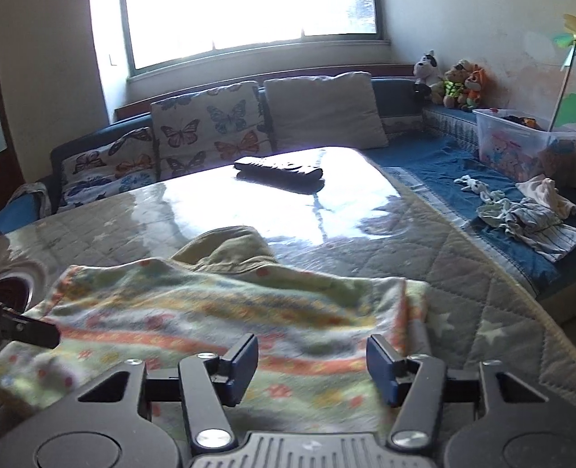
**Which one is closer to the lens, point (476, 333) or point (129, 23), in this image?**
point (476, 333)

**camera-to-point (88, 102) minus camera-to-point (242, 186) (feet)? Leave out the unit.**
4.0

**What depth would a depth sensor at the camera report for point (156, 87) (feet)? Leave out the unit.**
7.4

